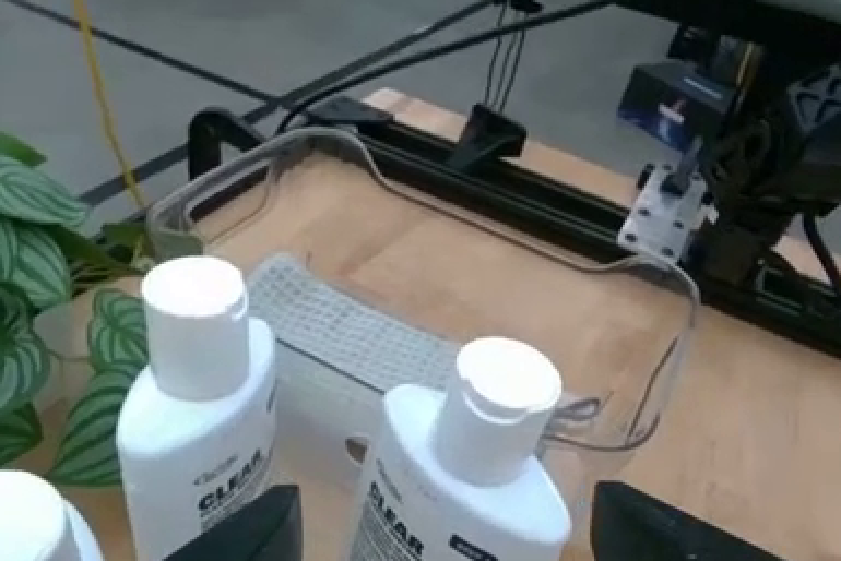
Question: What's the physical length of the white cap at column 193, row 287?
Answer: 37 mm

Question: I'd like the distance from the camera to the white cap at column 193, row 287.
Answer: 179 mm

Question: Is the white cap at column 193, row 287's width under 10 mm?
Answer: no

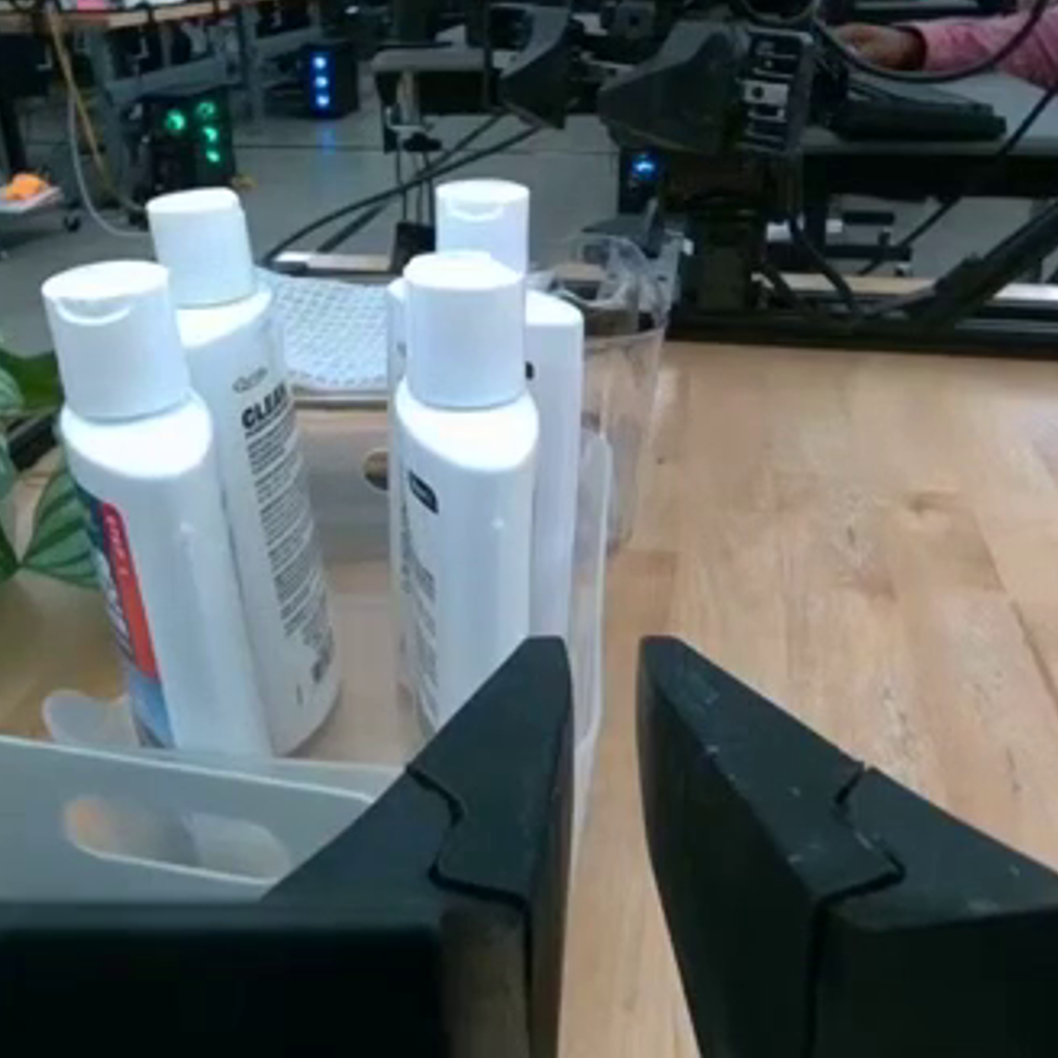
Question: I'd like the distance from the camera to the white cap at column 108, row 298.
Answer: 220 mm

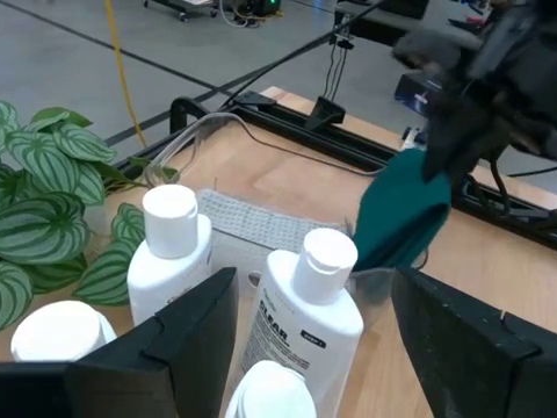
Question: I'd like the distance from the camera to the white squeeze bottle at column 306, row 321.
Answer: 187 mm

